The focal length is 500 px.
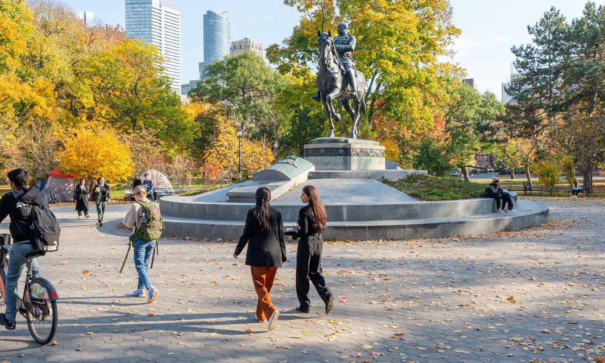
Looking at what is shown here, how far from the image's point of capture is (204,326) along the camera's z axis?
5.97 m

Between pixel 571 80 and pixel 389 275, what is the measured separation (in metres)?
32.3

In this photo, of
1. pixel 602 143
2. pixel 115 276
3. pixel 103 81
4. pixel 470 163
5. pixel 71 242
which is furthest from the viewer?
pixel 470 163

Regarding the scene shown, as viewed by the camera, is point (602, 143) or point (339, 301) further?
point (602, 143)

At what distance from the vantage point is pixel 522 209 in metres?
17.4

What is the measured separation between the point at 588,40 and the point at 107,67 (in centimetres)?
3472

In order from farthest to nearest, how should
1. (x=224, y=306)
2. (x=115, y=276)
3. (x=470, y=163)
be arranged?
(x=470, y=163) → (x=115, y=276) → (x=224, y=306)

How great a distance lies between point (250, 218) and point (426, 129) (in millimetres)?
34391

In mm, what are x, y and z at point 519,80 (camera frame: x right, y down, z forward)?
(17037, -7921, 38834)

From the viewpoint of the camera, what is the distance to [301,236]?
20.2ft

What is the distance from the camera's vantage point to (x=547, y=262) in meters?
9.95

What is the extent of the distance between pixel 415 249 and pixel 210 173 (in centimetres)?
3563

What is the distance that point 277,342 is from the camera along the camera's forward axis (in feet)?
17.9

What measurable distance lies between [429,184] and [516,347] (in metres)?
12.1

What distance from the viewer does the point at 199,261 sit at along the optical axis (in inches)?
397

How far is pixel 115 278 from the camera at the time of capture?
8.48 m

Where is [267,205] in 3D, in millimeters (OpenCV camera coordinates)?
(-403, 272, 5863)

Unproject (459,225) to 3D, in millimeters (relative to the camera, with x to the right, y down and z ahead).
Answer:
(4173, 1159, 13489)

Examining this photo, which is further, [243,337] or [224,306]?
[224,306]

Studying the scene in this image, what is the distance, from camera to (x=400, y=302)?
7052 millimetres

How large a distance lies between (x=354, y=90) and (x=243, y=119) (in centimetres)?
3132

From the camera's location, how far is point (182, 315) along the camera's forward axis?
641 centimetres

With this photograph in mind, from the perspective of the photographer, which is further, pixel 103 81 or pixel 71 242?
pixel 103 81
